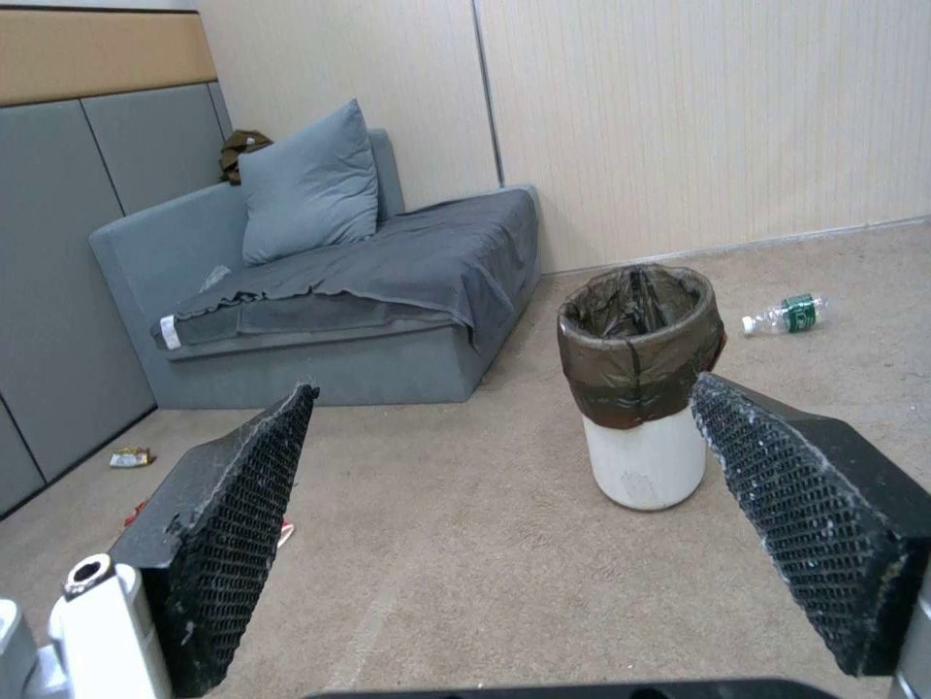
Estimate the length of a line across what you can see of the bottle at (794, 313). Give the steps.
Actual span ≈ 21.2 cm
Edges: (743, 324), (827, 307)
Apparent span = √((827 − 743)² + (324 − 307)²) = 86 px
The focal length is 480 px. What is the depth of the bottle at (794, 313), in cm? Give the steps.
Depth = focal length × actual span ÷ apparent span = 480 × 21.2 ÷ 86 = 118.3 cm
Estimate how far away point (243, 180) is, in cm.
202.0
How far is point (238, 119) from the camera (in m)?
2.23
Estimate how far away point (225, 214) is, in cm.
201.7
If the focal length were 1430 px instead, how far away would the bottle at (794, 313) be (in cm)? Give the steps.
Depth = focal length × actual span ÷ apparent span = 1430 × 21.2 ÷ 86 = 352.5 cm
